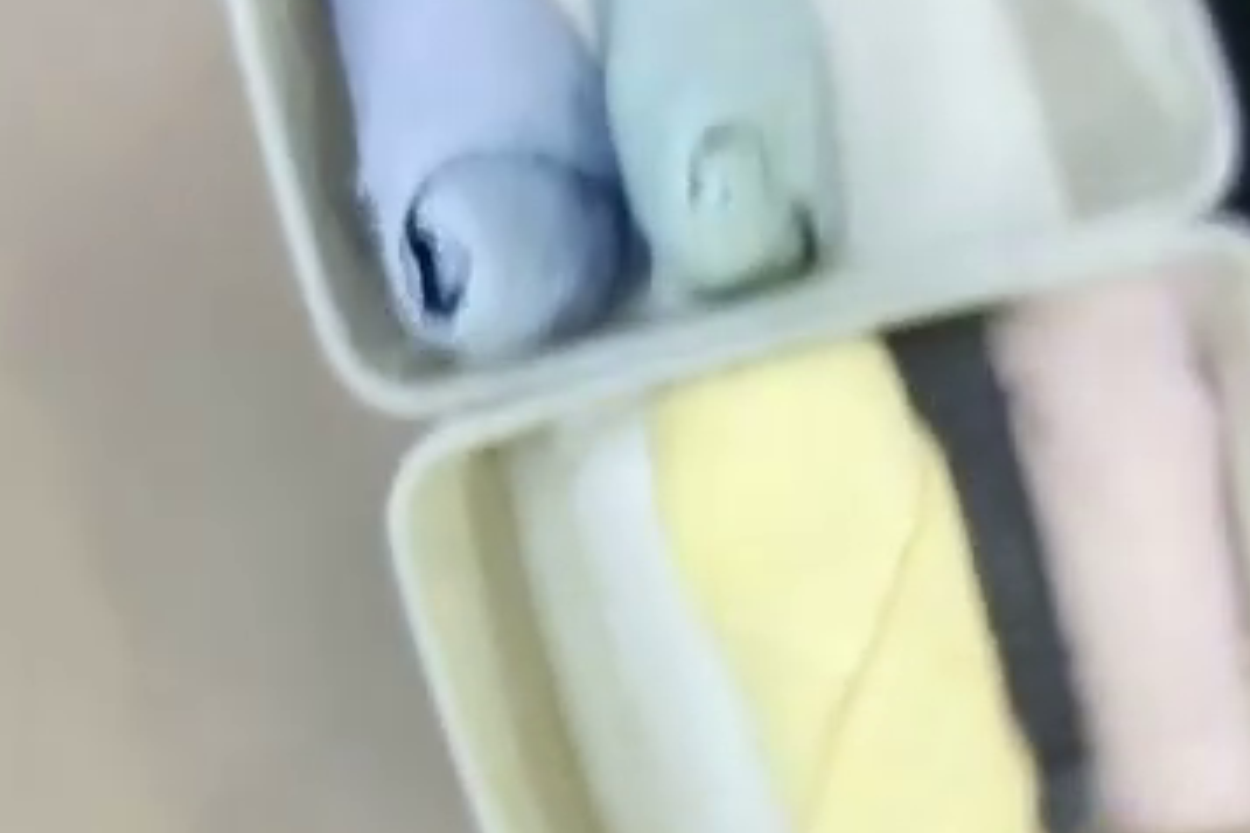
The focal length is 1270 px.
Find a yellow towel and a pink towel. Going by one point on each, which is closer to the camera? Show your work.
Yellow towel: at (810, 505), depth ≈ 35.5 cm
Pink towel: at (1122, 435), depth ≈ 40.3 cm
Compare the depths: 35.5 < 40.3
Closer to the camera: yellow towel
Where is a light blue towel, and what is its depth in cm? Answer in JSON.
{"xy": [481, 138], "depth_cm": 30.3}
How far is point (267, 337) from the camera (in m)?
0.491
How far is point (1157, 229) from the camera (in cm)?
33.8
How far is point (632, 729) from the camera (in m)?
0.501
